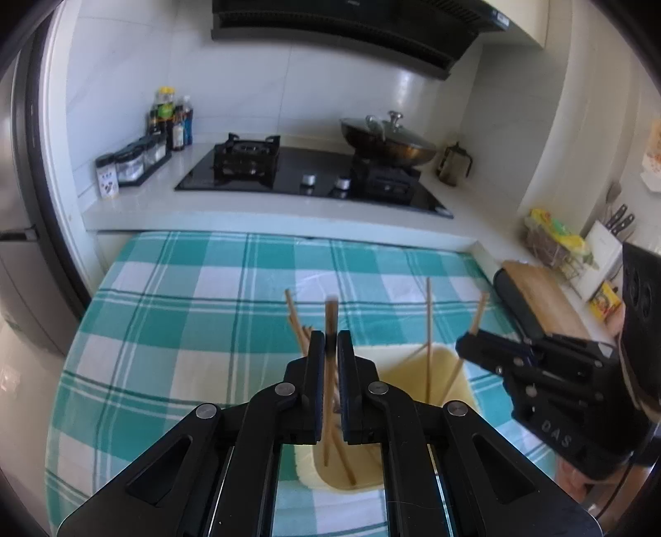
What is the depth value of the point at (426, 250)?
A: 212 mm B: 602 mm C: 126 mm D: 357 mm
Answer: B
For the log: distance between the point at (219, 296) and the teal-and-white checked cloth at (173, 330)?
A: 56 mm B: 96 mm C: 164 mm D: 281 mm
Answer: B
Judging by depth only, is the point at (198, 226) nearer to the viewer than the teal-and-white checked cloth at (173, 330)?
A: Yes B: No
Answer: B
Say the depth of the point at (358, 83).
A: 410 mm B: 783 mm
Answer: B
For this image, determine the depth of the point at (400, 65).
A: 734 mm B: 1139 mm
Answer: A
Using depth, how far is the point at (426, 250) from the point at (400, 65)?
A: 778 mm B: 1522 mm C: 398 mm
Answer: A
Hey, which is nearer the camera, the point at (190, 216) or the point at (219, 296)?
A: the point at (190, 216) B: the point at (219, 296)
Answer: B
